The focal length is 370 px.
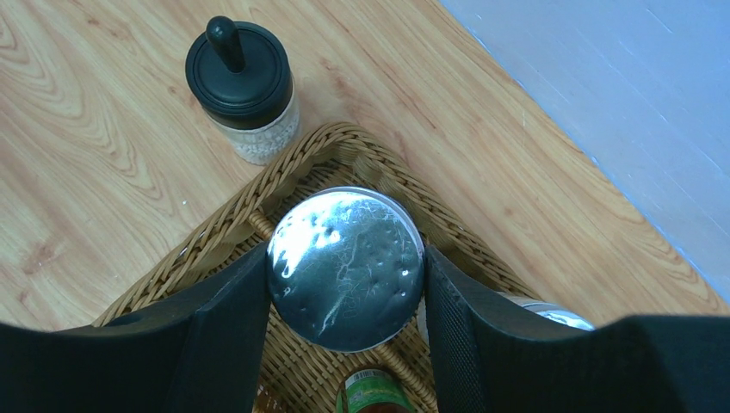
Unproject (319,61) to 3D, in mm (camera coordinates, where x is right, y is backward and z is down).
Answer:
(-39, -344, -133)

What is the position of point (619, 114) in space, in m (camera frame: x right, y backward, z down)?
(0.208, -0.295, -0.073)

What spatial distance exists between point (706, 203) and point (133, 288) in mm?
428

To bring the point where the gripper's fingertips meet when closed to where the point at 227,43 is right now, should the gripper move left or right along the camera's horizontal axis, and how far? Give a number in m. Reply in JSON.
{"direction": "left", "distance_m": 0.064}

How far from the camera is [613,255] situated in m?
0.338

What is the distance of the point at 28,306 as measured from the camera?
0.288m

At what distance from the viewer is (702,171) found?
0.898 feet

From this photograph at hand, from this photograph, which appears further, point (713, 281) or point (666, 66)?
point (713, 281)

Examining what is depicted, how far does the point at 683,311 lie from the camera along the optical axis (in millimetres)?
337

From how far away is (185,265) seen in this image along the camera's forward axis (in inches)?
9.72

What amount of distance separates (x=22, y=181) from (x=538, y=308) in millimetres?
391

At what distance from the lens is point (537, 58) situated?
320 mm

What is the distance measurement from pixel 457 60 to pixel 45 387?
38.0 cm

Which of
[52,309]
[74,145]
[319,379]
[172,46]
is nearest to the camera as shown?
[319,379]

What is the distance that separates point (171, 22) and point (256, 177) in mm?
197

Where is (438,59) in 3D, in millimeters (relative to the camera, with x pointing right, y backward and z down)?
(74, -355, -139)

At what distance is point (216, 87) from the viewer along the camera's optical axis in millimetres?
218

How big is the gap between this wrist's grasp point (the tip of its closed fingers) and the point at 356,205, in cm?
2.7

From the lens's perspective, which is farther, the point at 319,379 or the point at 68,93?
the point at 68,93

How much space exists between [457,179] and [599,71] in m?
0.137

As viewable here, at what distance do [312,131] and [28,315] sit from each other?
26.7 centimetres

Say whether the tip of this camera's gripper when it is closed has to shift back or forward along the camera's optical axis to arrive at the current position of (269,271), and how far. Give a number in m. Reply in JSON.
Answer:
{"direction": "back", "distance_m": 0.021}

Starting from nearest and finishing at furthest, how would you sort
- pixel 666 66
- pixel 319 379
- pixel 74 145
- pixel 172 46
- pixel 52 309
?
1. pixel 319 379
2. pixel 666 66
3. pixel 52 309
4. pixel 74 145
5. pixel 172 46

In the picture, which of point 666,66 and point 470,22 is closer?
point 666,66

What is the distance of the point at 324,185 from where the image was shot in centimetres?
31.5

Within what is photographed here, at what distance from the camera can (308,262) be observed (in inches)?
4.86

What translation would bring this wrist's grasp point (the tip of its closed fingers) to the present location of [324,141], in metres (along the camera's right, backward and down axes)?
(-0.020, -0.116, -0.064)
